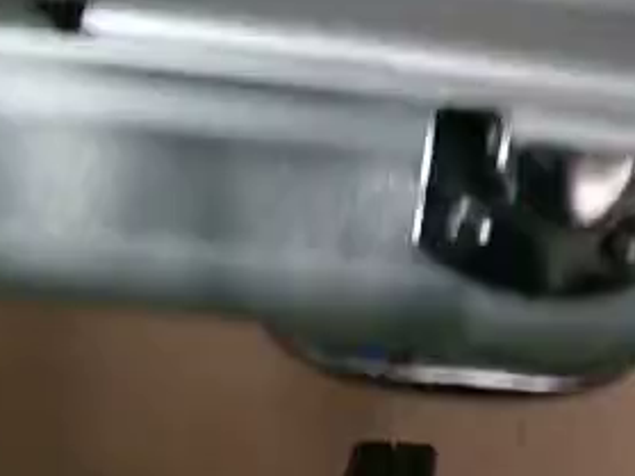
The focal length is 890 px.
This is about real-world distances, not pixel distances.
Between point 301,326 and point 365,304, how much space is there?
1.1cm

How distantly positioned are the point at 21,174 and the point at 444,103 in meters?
0.06

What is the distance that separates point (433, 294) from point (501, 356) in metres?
0.01

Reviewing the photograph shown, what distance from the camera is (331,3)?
0.836 feet

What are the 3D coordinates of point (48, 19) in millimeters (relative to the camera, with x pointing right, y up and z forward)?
(-75, 62, 259)

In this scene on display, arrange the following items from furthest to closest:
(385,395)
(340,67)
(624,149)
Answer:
(385,395) > (340,67) > (624,149)

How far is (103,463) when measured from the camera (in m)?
0.44

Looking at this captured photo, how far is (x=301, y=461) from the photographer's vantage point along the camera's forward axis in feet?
1.41

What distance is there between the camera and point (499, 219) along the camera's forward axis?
122 mm

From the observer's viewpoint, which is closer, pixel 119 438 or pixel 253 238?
pixel 253 238

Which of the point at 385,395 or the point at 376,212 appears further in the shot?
the point at 385,395

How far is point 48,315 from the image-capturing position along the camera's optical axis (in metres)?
0.42

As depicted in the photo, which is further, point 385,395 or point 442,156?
point 385,395

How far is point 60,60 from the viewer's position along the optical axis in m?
0.13

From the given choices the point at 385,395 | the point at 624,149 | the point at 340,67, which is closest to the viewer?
the point at 624,149

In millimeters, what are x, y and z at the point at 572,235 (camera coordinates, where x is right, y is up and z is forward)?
(36, 0, 121)

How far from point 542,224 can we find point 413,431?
31.4 cm

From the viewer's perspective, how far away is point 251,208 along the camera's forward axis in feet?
0.43

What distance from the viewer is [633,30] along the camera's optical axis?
0.25m

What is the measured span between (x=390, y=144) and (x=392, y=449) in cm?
5.3

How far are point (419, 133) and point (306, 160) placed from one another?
1.7 cm

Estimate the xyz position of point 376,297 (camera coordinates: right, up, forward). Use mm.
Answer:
(9, -9, 132)

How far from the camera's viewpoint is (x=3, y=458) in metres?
0.44
